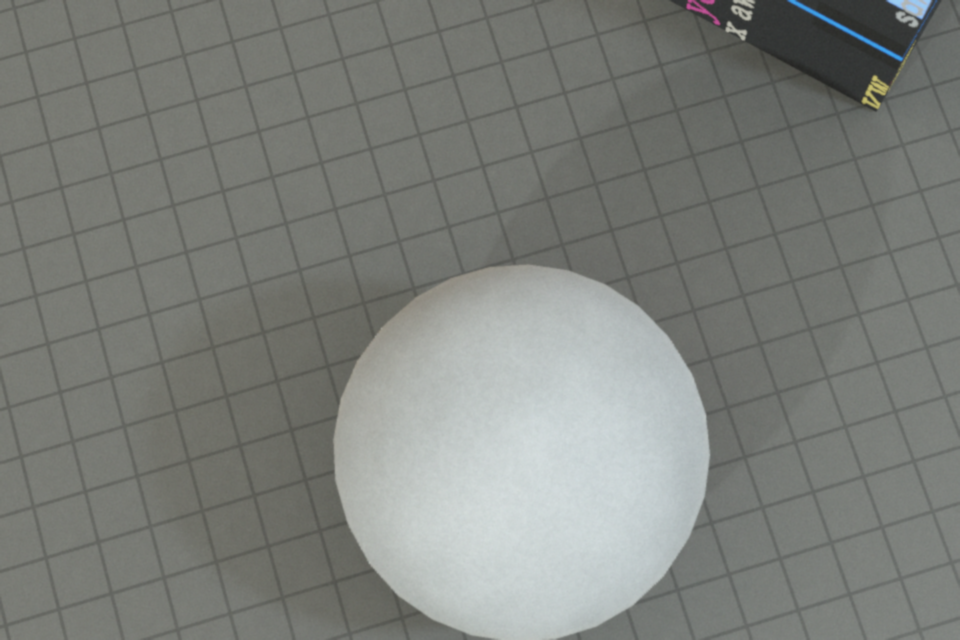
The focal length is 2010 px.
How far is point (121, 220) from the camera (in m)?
0.407
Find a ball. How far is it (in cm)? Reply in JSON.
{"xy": [521, 453], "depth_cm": 32.6}
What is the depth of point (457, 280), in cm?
35.2
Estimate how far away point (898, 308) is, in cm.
40.1
